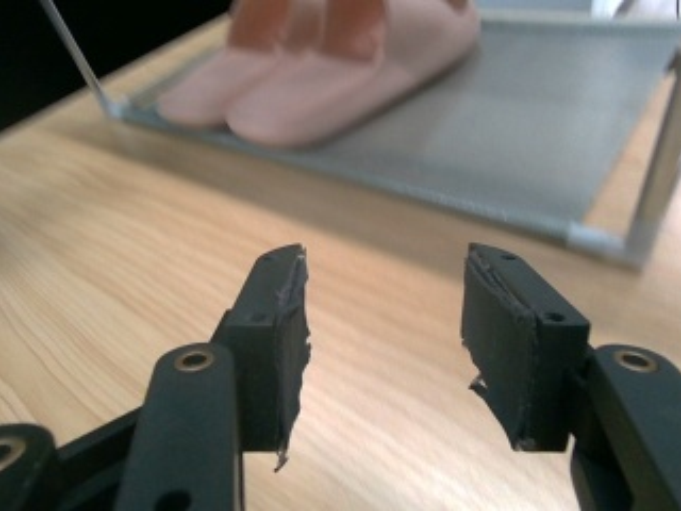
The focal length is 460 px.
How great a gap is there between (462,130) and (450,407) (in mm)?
202

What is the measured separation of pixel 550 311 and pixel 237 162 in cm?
31.2

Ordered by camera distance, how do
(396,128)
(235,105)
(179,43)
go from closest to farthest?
(396,128) → (235,105) → (179,43)

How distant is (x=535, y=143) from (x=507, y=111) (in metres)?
0.045

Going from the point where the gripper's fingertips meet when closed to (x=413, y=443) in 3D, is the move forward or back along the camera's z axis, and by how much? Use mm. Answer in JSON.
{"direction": "forward", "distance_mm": 64}

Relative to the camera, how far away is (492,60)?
1.248ft

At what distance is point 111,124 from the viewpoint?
45.9cm

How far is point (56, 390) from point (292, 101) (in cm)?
23.4

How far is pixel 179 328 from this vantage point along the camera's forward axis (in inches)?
9.65

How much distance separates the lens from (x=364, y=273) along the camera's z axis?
24.5 centimetres

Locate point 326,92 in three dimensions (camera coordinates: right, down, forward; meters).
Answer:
(-0.010, -0.119, 0.337)

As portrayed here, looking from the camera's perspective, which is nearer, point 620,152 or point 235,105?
point 620,152

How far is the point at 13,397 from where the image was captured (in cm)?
23.6

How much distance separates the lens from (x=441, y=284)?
228mm

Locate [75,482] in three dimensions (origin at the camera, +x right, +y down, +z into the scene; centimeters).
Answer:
(-3.5, 3.0, 6.1)

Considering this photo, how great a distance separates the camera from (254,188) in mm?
324

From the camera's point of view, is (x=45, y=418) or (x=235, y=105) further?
(x=235, y=105)

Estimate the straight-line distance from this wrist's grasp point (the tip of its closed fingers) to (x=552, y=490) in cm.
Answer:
10.5

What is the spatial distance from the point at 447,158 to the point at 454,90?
0.091 m

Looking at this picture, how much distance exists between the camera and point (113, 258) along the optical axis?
30.1 cm

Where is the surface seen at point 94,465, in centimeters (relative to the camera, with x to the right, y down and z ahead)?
(-3.3, 2.8, 6.3)

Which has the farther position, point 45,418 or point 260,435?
point 45,418

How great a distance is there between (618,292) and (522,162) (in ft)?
0.347

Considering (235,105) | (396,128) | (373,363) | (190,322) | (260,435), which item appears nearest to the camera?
(260,435)

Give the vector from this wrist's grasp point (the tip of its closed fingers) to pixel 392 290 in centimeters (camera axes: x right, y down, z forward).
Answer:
(1.6, 1.1, 12.0)

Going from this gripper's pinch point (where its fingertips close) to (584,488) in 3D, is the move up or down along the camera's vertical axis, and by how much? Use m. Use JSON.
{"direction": "down", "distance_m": 0.027}

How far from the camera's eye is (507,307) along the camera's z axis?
8.0 centimetres
